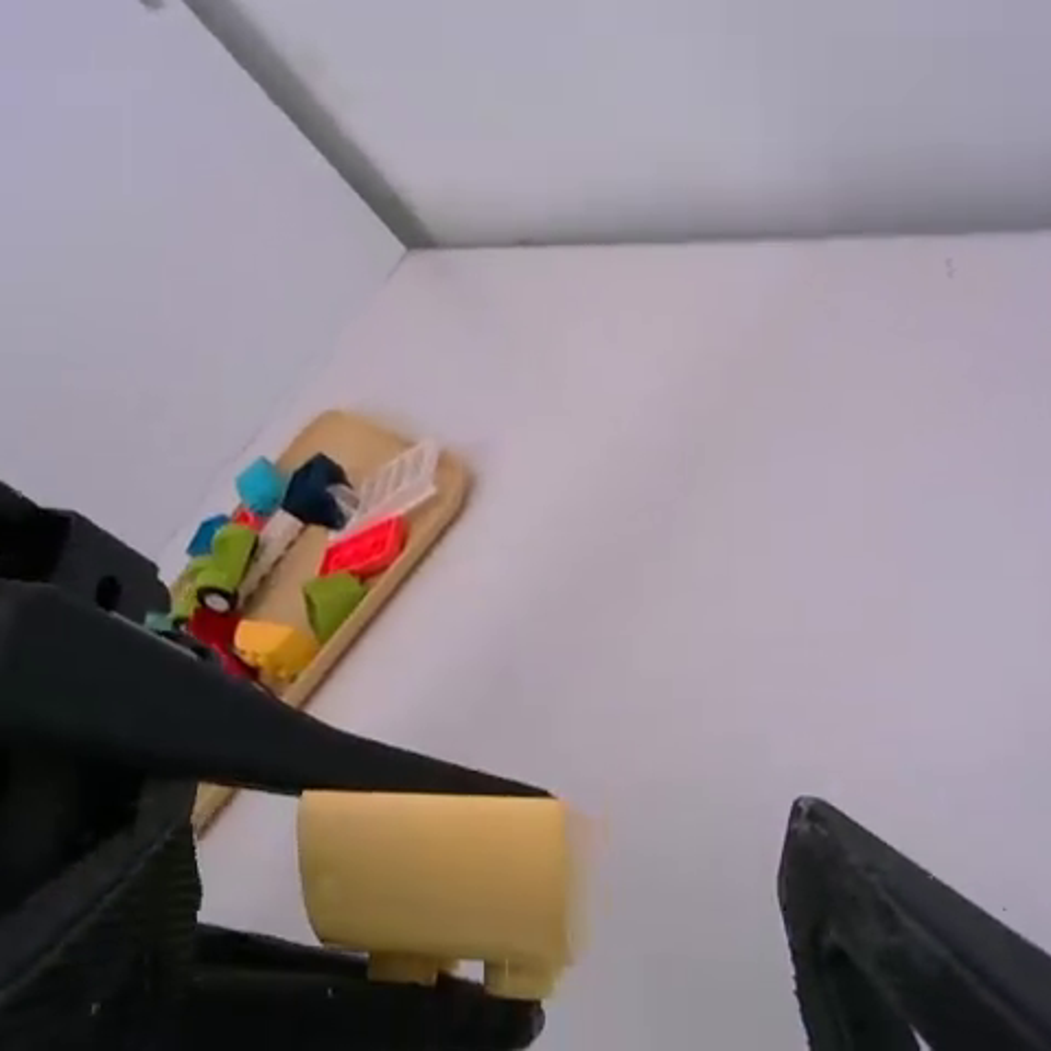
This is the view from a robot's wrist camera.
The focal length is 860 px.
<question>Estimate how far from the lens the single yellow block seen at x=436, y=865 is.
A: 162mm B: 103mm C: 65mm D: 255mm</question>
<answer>B</answer>
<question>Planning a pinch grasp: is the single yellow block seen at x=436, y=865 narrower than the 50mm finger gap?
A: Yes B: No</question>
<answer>A</answer>
